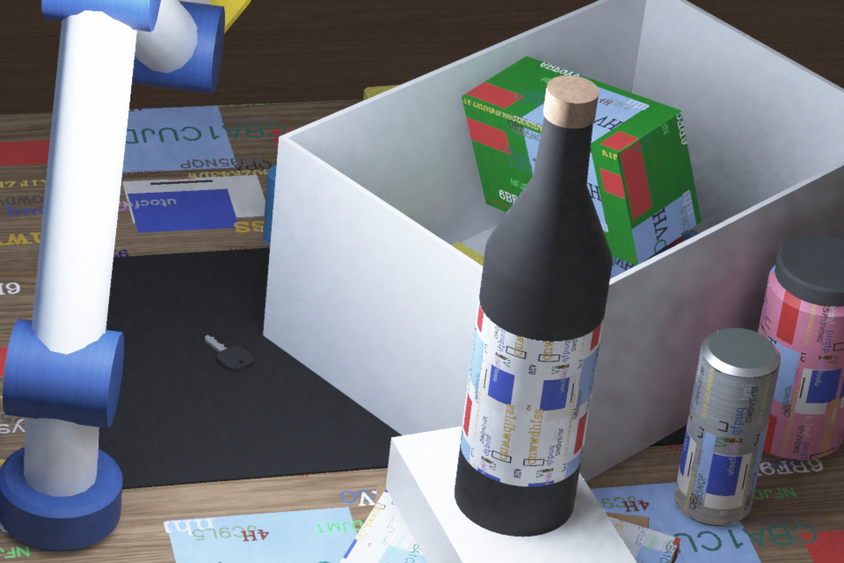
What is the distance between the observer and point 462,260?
200.3 cm

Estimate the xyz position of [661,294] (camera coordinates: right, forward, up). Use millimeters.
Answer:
(161, 2047, -9)

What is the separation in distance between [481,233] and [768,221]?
0.296 meters

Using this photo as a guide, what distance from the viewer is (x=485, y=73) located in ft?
7.322

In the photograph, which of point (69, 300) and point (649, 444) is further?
point (649, 444)

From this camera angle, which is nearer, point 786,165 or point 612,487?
point 612,487

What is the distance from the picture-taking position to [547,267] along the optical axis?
5.815 feet

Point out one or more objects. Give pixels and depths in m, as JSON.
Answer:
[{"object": "key", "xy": [231, 355], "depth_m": 2.169}, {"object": "jar", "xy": [806, 347], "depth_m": 2.074}]

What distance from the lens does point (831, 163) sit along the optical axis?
2255 millimetres

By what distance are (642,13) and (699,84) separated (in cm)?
7.1

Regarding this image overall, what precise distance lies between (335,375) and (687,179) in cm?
28.5

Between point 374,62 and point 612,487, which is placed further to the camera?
point 374,62

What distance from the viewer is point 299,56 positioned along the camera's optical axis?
4262mm

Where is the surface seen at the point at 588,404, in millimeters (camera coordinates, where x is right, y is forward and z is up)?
(101, 1852, -74)

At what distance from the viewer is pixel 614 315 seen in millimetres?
2016

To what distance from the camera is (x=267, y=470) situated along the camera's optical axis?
207.3cm

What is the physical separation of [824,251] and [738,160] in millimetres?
251

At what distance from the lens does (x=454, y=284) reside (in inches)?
79.45
